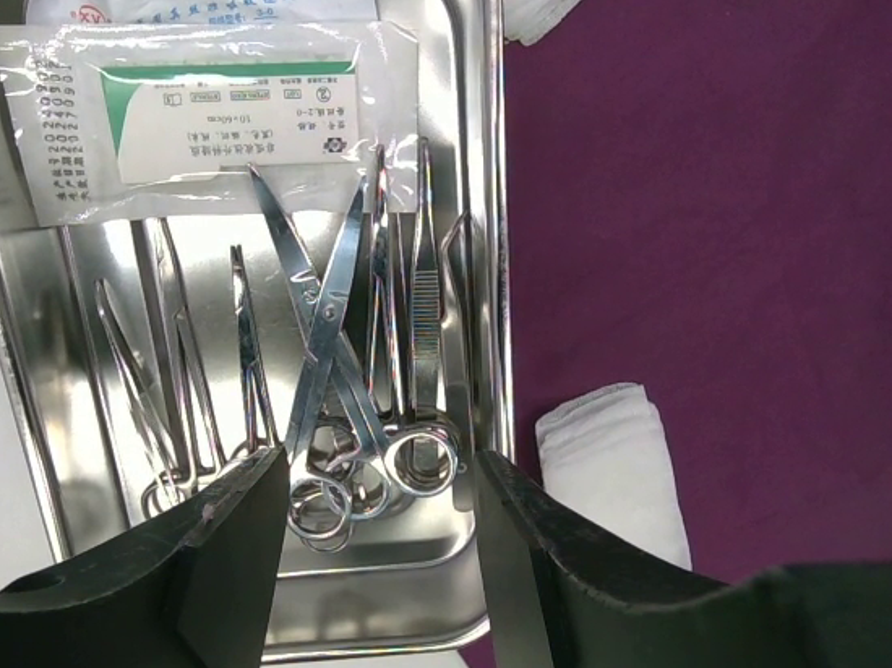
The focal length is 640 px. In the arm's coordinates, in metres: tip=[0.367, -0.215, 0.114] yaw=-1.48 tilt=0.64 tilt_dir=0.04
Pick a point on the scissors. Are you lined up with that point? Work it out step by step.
Scissors: pixel (375, 448)
Spot straight below the gripper: (378, 374)
Gap right in the image ≈ -0.002 m
Gap up in the image ≈ -0.028 m
Image right, in the arm's axes = (cos(yaw), sin(yaw)) = (cos(-1.48), sin(-1.48)) = (0.091, -0.996)
Image up, in the arm's axes = (-sin(yaw), cos(yaw)) = (0.996, 0.091)
Move = gap right · image right + gap up · image up = -0.002 · (0.091, -0.996) + (-0.028) · (0.996, 0.091) = (-0.028, -0.001) m
New position = tip + move = (0.367, -0.215) + (-0.028, -0.001) = (0.339, -0.216) m
Length of the move = √((-0.028)² + (-0.001)²) = 0.028 m
Lined up (within 0.02 m)? 0.028 ≥ 0.02, so no
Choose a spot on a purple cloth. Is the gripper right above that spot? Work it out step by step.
Purple cloth: pixel (714, 148)
Spot straight below the gripper: (378, 374)
Gap right in the image ≈ 0.120 m
Gap up in the image ≈ 0.080 m
Image right, in the arm's axes = (cos(yaw), sin(yaw)) = (cos(-1.48), sin(-1.48)) = (0.091, -0.996)
Image up, in the arm's axes = (-sin(yaw), cos(yaw)) = (0.996, 0.091)
Move = gap right · image right + gap up · image up = 0.120 · (0.091, -0.996) + 0.080 · (0.996, 0.091) = (0.091, -0.112) m
New position = tip + move = (0.367, -0.215) + (0.091, -0.112) = (0.458, -0.327) m
Length of the move = √(0.091² + (-0.112)²) = 0.144 m
Lined up (within 0.02 m)? 0.144 ≥ 0.02, so no
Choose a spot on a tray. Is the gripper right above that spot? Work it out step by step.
Tray: pixel (401, 592)
Spot straight below the gripper: (378, 374)
Gap right in the image ≈ 0.008 m
Gap up in the image ≈ -0.090 m
Image right, in the arm's axes = (cos(yaw), sin(yaw)) = (cos(-1.48), sin(-1.48)) = (0.091, -0.996)
Image up, in the arm's axes = (-sin(yaw), cos(yaw)) = (0.996, 0.091)
Move = gap right · image right + gap up · image up = 0.008 · (0.091, -0.996) + (-0.090) · (0.996, 0.091) = (-0.089, -0.016) m
New position = tip + move = (0.367, -0.215) + (-0.089, -0.016) = (0.278, -0.231) m
Length of the move = √((-0.089)² + (-0.016)²) = 0.090 m
Lined up (within 0.02 m)? 0.090 ≥ 0.02, so no
